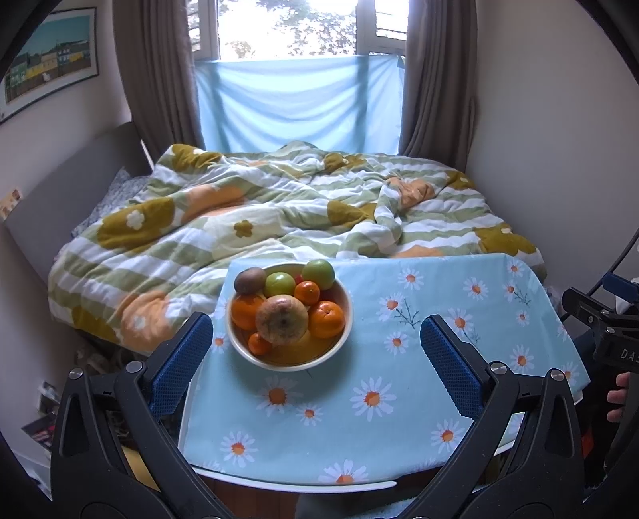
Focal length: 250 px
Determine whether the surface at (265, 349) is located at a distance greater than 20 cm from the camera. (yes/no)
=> Yes.
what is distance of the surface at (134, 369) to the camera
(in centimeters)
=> Approximately 6.1 cm.
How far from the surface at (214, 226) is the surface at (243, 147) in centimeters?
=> I'd say 95.1 cm.
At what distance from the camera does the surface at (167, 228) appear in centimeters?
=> I'd say 79.7 cm.
